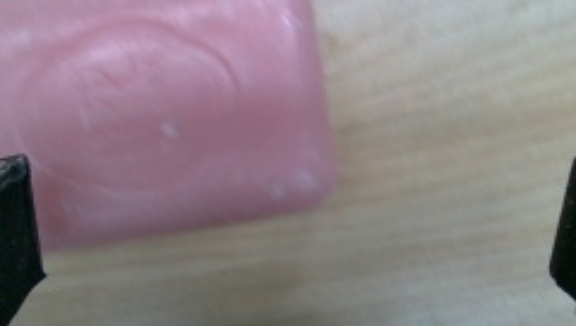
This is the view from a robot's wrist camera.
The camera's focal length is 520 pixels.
Q: From where this photo was taken, how far away is the wooden table located at column 510, row 22? I need it in inches.
A: 5.1 in
Q: Which is more close to camera, pixel column 466, row 274 or pixel column 234, row 200?
A: pixel column 234, row 200
Q: depth from camera for pixel column 104, row 267
I need it in inches.
A: 5.1 in
